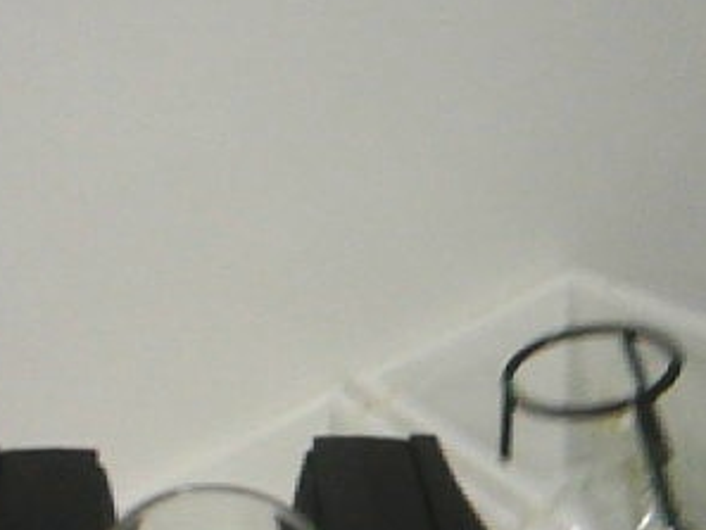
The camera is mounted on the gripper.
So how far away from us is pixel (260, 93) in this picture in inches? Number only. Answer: 23.8
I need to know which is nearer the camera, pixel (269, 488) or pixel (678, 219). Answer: pixel (269, 488)
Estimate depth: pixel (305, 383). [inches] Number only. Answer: 25.8
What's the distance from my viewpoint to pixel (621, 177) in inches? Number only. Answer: 29.0
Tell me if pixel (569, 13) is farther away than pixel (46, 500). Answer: Yes.
